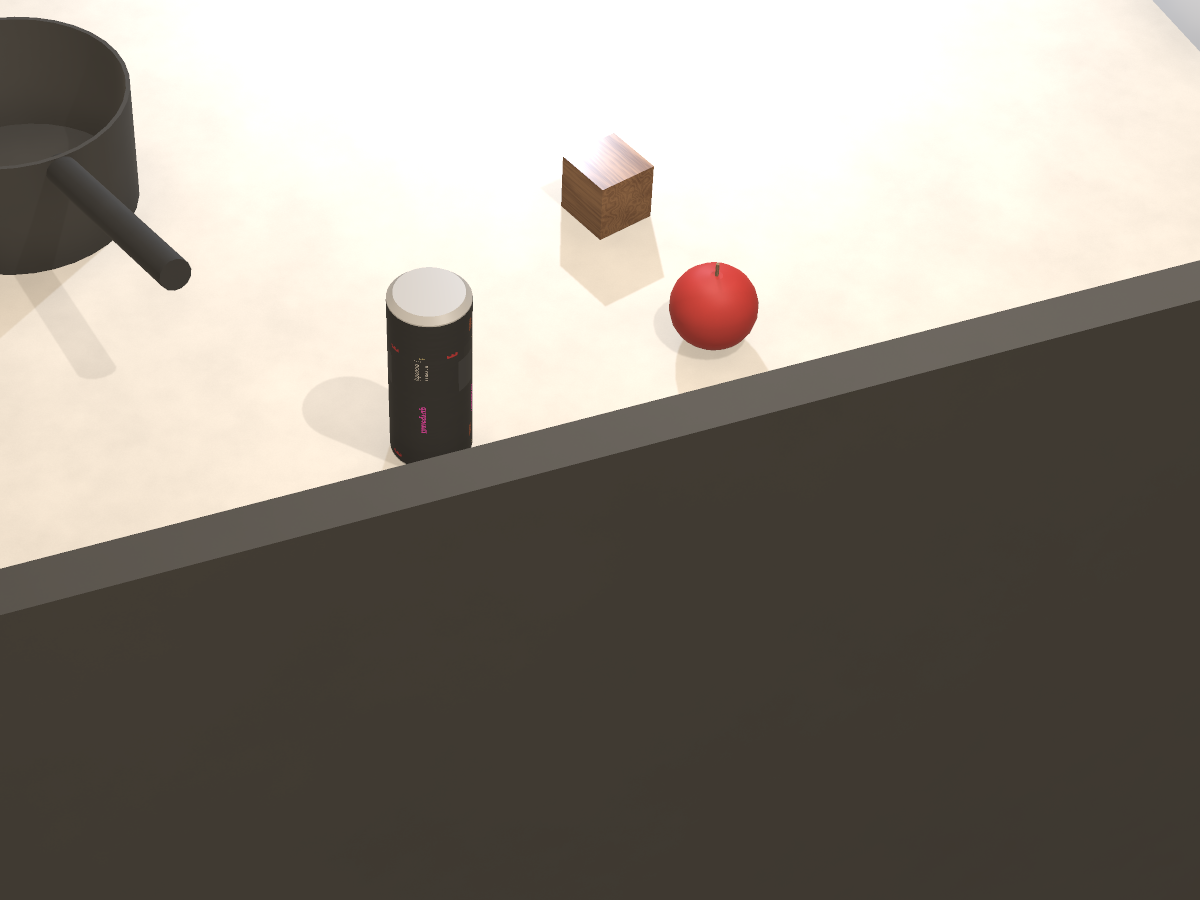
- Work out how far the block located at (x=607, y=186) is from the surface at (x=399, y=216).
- 15 cm
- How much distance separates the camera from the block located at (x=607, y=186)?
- 173 cm
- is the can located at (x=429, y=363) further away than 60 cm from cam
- yes
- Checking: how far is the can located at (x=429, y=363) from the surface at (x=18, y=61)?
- 46 cm
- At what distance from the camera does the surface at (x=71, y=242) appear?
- 171 cm
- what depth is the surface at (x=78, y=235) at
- 171 cm
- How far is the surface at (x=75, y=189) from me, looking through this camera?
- 162 cm
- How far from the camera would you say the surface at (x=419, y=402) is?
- 155 cm
